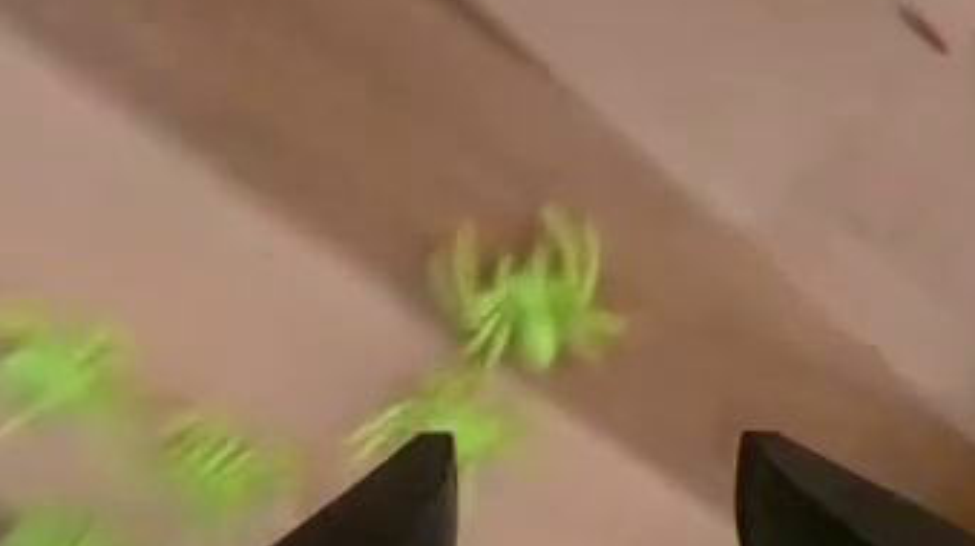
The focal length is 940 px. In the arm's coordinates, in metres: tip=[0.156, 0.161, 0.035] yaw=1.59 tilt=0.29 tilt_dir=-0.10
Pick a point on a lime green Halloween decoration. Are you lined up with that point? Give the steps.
Lime green Halloween decoration: at (524, 314)
Where the gripper would land: (601, 261)
Error right in the image ≈ -0.011 m
Error up in the image ≈ -0.011 m
Image right, in the arm's axes = (cos(yaw), sin(yaw)) = (cos(1.59), sin(1.59)) = (-0.019, 1.000)
Image up, in the arm's axes = (-sin(yaw), cos(yaw)) = (-1.000, -0.019)
Move = error right × image right + error up × image up = -0.011 × (-0.019, 1.000) + (-0.011) × (-1.000, -0.019) = (0.011, -0.011) m
New position = tip + move = (0.156, 0.161) + (0.011, -0.011) = (0.167, 0.150) m
Distance to move = √(0.011² + (-0.011)²) = 0.016 m
Lined up (within 0.02 m)? 0.016 < 0.02, so yes
